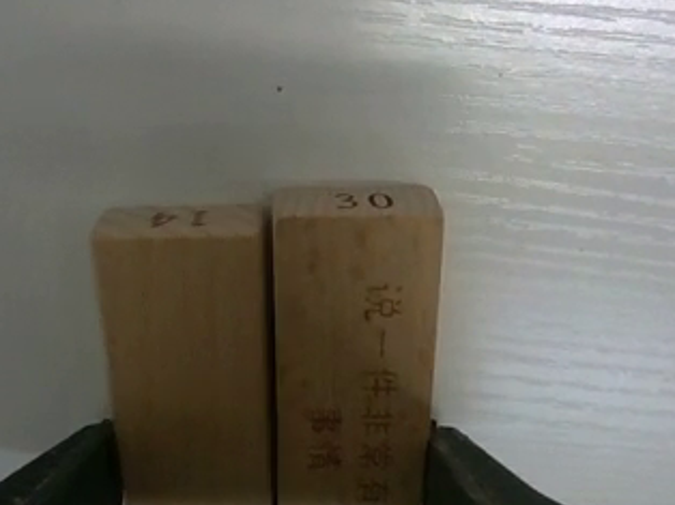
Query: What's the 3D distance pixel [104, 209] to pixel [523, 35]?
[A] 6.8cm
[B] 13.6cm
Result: [A] 6.8cm
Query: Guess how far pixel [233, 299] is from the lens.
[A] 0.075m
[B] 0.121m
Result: [B] 0.121m
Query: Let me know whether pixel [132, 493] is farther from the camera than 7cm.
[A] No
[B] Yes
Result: [B] Yes
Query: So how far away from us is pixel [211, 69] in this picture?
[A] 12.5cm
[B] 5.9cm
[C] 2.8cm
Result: [A] 12.5cm
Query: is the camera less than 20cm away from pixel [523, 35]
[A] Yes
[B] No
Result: [A] Yes
